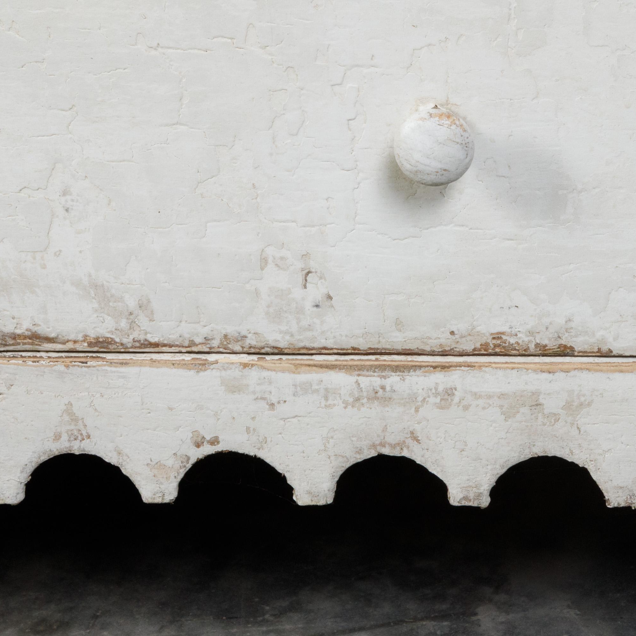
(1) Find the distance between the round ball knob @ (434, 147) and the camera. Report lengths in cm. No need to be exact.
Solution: Roughly 88 centimetres.
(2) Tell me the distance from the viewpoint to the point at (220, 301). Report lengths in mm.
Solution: Roughly 943 millimetres.
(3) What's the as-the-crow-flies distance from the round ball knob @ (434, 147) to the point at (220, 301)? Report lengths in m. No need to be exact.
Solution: Roughly 0.13 metres.
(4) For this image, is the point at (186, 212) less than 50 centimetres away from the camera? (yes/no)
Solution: No.
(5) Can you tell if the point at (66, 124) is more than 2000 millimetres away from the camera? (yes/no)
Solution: No.
